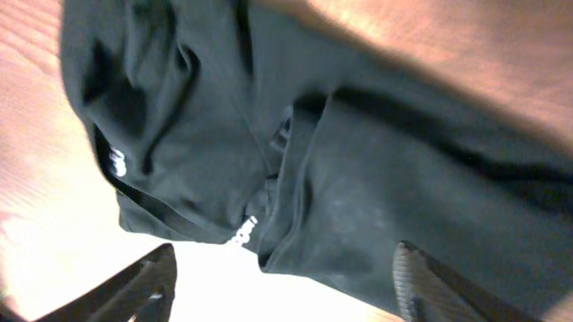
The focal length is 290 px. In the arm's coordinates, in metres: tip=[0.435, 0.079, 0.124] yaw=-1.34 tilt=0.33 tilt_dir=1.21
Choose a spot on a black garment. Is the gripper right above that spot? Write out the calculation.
Black garment: pixel (267, 126)
Where the gripper would land: (324, 183)
Gap right in the picture ≈ -0.043 m
Gap up in the picture ≈ 0.032 m
Picture right, in the arm's axes = (cos(yaw), sin(yaw)) = (cos(-1.34), sin(-1.34)) = (0.229, -0.973)
Picture up, in the arm's axes = (-sin(yaw), cos(yaw)) = (0.973, 0.229)
Move = gap right × picture right + gap up × picture up = -0.043 × (0.229, -0.973) + 0.032 × (0.973, 0.229) = (0.021, 0.049) m
Goal = tip + move = (0.435, 0.079) + (0.021, 0.049) = (0.456, 0.128) m
Length of the move = √(0.021² + 0.049²) = 0.053 m
Lined up (within 0.02 m)? 0.053 ≥ 0.02, so no
